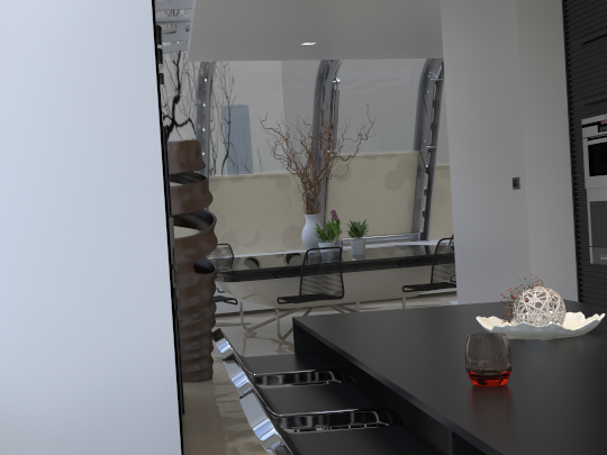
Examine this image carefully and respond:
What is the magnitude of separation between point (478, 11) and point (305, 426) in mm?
4581

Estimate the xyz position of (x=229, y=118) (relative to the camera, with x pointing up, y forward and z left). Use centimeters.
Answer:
(133, 1220, 90)

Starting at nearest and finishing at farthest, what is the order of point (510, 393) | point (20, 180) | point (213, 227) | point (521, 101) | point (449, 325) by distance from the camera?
point (510, 393), point (449, 325), point (20, 180), point (521, 101), point (213, 227)

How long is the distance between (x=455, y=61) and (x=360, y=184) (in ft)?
19.9

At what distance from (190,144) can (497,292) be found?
2522 mm

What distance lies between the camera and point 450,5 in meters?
7.10

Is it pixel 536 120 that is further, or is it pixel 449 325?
pixel 536 120

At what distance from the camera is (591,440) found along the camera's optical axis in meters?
1.60

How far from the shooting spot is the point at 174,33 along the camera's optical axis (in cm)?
1065

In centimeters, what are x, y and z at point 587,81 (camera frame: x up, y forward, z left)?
(81, 566, -156)

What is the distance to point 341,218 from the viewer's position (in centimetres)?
1311

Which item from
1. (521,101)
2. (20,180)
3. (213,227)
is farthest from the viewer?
(213,227)

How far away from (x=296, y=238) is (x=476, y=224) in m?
6.25

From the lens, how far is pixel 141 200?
4.04m

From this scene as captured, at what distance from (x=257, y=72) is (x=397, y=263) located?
3841mm

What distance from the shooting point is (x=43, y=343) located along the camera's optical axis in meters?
3.99

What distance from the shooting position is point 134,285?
159 inches

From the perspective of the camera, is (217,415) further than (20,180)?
Yes

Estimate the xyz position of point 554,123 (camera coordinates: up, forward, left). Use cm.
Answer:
(60, 589, -145)

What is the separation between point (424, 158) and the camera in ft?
43.2

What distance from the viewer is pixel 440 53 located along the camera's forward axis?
1135 centimetres

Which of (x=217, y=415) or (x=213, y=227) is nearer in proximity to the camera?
(x=217, y=415)

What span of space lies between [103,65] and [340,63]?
832 cm
